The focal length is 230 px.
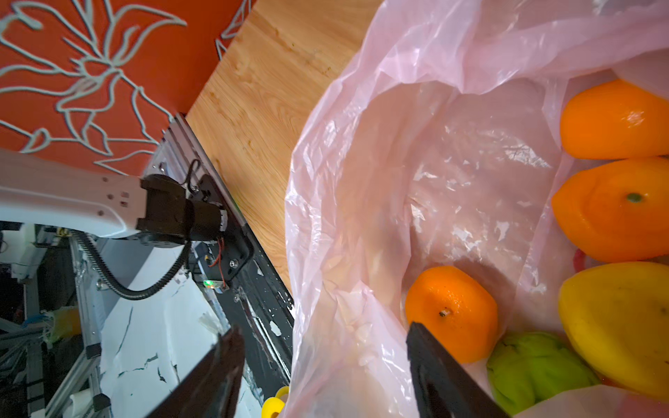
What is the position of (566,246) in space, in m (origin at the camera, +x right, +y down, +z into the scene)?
(0.211, 0.034, 0.207)

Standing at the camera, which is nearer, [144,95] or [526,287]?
[526,287]

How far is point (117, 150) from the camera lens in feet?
1.862

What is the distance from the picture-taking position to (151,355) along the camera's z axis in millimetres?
483

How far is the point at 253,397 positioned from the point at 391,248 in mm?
289

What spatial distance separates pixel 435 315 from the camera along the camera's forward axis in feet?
0.700

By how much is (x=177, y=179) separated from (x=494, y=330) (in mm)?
611

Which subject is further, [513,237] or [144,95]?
[144,95]

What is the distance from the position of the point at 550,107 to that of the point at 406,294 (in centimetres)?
22.3

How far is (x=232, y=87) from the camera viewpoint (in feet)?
1.609

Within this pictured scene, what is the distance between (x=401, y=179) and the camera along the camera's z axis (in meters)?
0.285

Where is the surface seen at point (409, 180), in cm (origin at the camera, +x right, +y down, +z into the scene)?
(9.9, -2.7, 28.2)

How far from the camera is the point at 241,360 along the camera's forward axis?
0.313 feet

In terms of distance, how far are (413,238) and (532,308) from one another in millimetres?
117

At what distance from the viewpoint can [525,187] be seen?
0.745ft

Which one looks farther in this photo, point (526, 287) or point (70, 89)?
point (70, 89)

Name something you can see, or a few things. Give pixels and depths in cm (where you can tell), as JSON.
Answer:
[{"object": "yellow fruit", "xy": [622, 317]}, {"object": "bumpy green fruit", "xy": [536, 369], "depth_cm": 17.1}]

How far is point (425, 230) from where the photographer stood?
265mm
